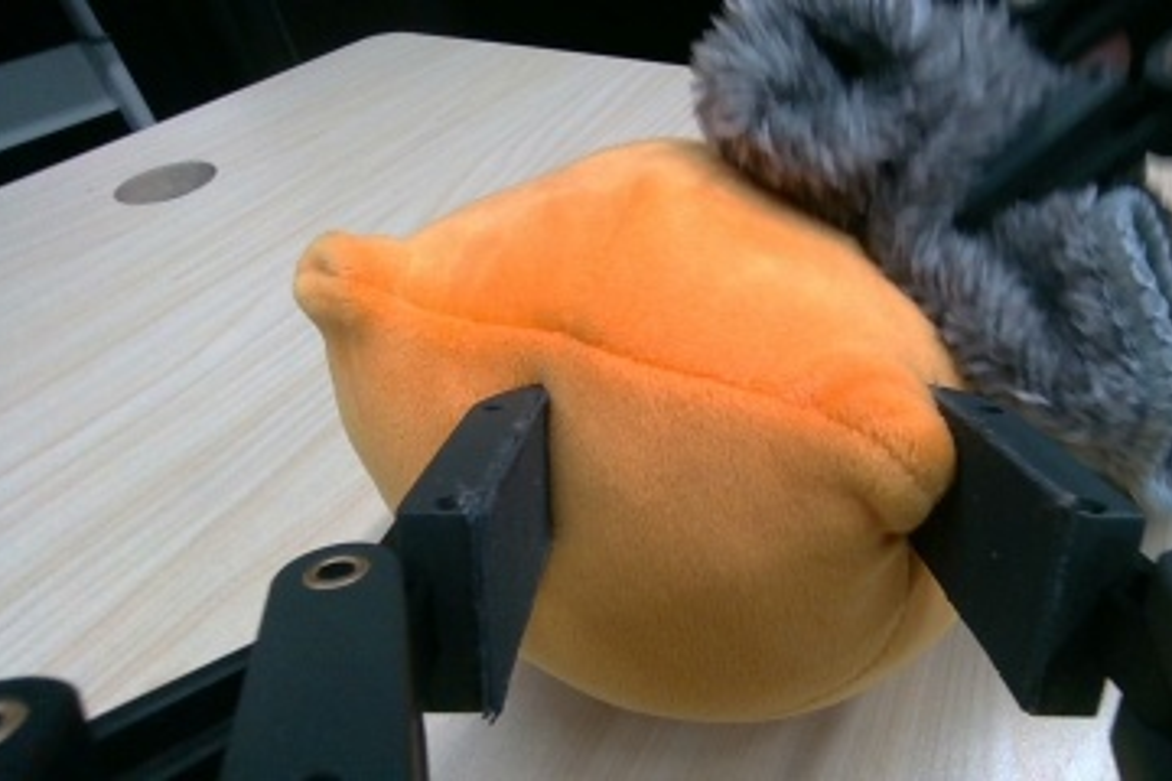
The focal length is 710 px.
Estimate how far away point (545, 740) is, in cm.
15.7
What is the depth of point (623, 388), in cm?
9.0
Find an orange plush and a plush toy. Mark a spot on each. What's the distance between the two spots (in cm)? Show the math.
Orange plush: pixel (629, 284), depth ≈ 10.1 cm
Plush toy: pixel (672, 291), depth ≈ 10.9 cm
Offset across the image ≈ 0.6 cm
Depth offset = 10.9 - 10.1 = 0.8 cm
Distance = √(offset across the image² + depth offset²) = √(0.6² + 0.8²) = 1.0 cm
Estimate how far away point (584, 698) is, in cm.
16.4
